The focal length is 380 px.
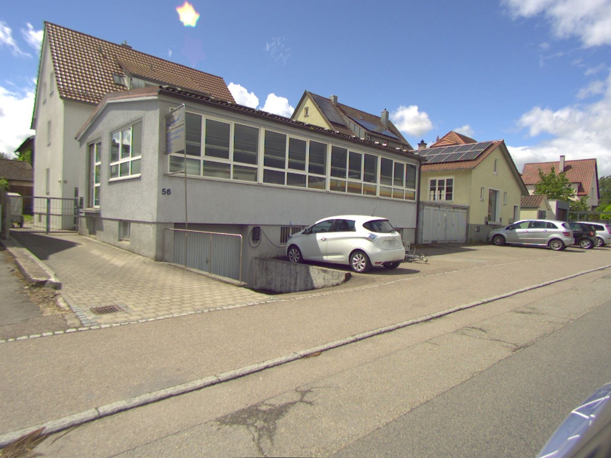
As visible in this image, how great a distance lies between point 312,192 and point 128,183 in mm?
6553

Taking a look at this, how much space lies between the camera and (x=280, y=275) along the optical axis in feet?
38.5

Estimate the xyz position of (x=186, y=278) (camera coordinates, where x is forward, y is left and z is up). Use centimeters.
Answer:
(816, 262, -104)

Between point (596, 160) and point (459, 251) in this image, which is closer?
point (459, 251)

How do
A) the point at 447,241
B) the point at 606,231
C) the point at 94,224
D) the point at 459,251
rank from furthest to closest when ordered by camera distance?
the point at 606,231
the point at 447,241
the point at 459,251
the point at 94,224

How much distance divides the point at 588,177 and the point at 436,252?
170ft

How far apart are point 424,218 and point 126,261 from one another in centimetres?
1485

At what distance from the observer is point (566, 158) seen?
57972 mm

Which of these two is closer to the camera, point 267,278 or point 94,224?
point 267,278

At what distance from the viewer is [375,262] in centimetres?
1026

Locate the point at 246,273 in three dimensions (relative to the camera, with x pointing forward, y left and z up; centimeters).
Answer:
(1266, 200, -143)

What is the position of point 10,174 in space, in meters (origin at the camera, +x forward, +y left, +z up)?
(37.56, 30.85, 5.49)

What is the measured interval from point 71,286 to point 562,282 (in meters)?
11.7

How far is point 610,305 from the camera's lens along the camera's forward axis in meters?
7.56

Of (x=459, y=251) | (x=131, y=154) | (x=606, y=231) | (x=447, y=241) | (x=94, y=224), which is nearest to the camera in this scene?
(x=131, y=154)

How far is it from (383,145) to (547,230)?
11117 mm

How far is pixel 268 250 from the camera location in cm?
1318

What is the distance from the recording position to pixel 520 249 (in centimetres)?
1993

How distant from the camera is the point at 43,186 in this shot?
73.6 feet

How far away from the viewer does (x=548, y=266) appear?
13458 millimetres

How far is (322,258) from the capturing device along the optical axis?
1147 cm

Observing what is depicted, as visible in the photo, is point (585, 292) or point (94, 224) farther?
point (94, 224)

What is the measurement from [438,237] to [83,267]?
1740 centimetres
